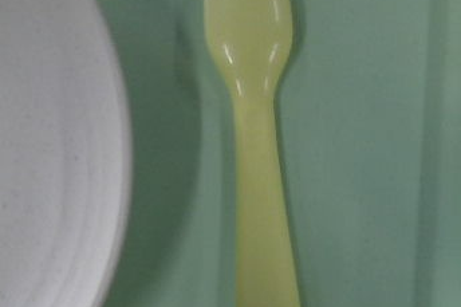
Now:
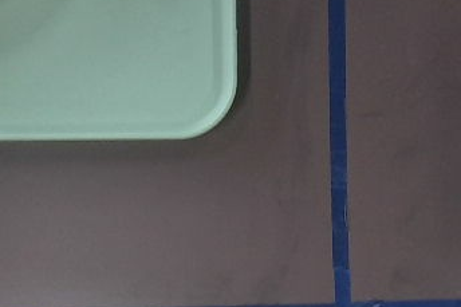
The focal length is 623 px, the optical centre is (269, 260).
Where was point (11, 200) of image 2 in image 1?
out of view
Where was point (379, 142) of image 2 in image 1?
out of view
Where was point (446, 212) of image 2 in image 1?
out of view
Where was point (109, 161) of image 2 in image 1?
out of view
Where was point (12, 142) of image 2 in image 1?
out of view
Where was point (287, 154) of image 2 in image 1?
out of view
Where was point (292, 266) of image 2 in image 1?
out of view
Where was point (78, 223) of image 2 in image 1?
out of view
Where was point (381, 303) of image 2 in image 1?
out of view
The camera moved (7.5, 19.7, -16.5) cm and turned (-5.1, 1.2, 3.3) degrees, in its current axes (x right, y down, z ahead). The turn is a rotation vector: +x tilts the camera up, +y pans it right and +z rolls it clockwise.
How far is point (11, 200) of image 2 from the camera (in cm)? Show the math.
Match in image 1: out of view, so can't triangulate
Depth by eye ≈ 37.9 cm
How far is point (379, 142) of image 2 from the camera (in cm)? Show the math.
Match in image 1: out of view, so can't triangulate
Depth by eye ≈ 37.4 cm
